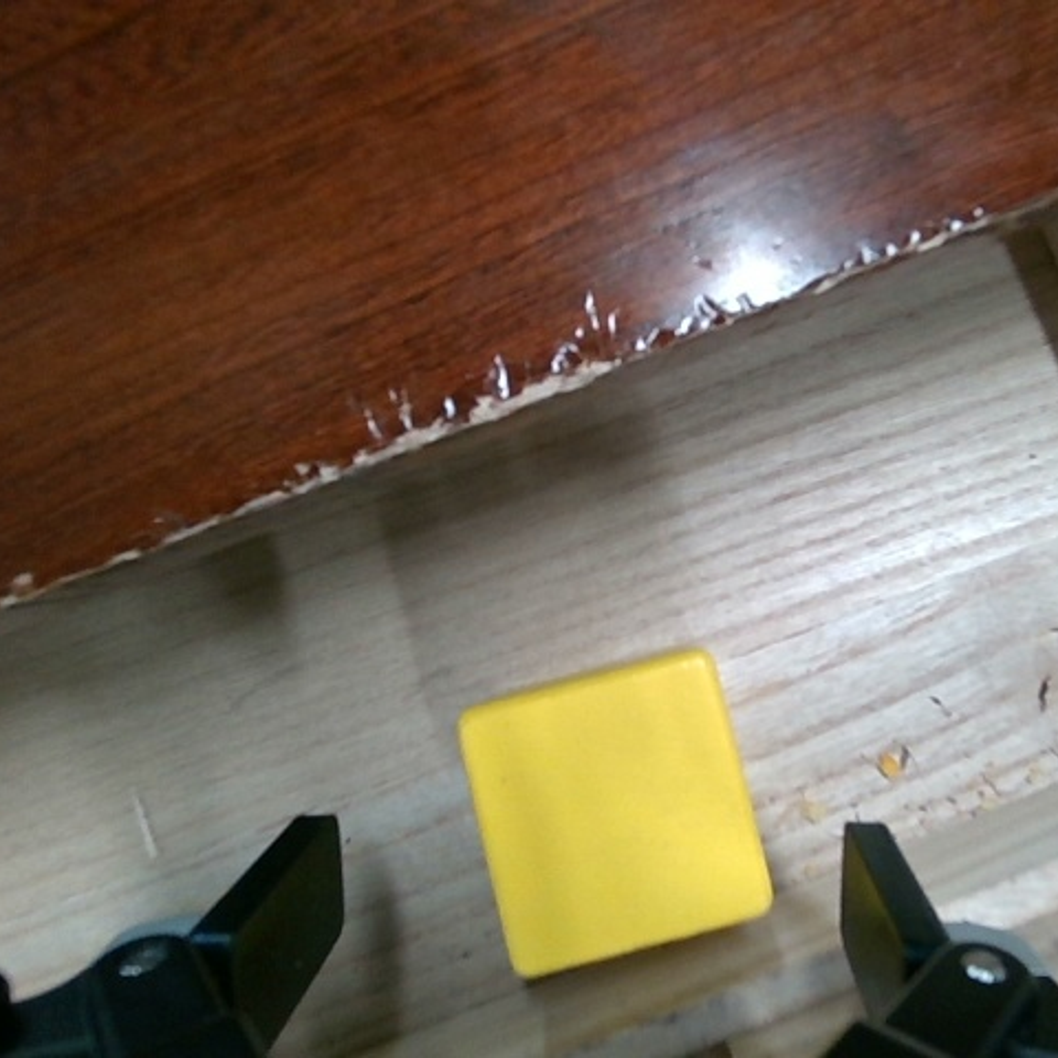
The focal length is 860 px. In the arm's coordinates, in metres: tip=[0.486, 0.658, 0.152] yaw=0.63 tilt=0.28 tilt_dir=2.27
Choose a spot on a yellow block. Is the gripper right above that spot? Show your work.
Yellow block: pixel (622, 847)
Where the gripper would land: (599, 842)
Offset right in the picture ≈ 0.006 m
Offset up in the picture ≈ 0.001 m
Picture right, in the arm's axes = (cos(yaw), sin(yaw)) = (cos(0.63), sin(0.63)) = (0.808, 0.589)
Picture up, in the arm's axes = (-sin(yaw), cos(yaw)) = (-0.589, 0.808)
Move = offset right × picture right + offset up × picture up = 0.006 × (0.808, 0.589) + 0.001 × (-0.589, 0.808) = (0.004, 0.004) m
Target = tip + move = (0.486, 0.658) + (0.004, 0.004) = (0.490, 0.662) m
Distance to move = √(0.004² + 0.004²) = 0.006 m
Lined up (within 0.02 m)? 0.006 < 0.02, so yes
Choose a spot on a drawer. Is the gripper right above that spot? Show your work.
Drawer: pixel (995, 508)
Where the gripper would land: (599, 842)
Offset right in the picture ≈ 0.096 m
Offset up in the picture ≈ 0.071 m
Picture right, in the arm's axes = (cos(yaw), sin(yaw)) = (cos(0.63), sin(0.63)) = (0.808, 0.589)
Picture up, in the arm's axes = (-sin(yaw), cos(yaw)) = (-0.589, 0.808)
Move = offset right × picture right + offset up × picture up = 0.096 × (0.808, 0.589) + 0.071 × (-0.589, 0.808) = (0.036, 0.114) m
Target = tip + move = (0.486, 0.658) + (0.036, 0.114) = (0.522, 0.772) m
Distance to move = √(0.036² + 0.114²) = 0.120 m
Lined up (within 0.02 m)? 0.120 ≥ 0.02, so no
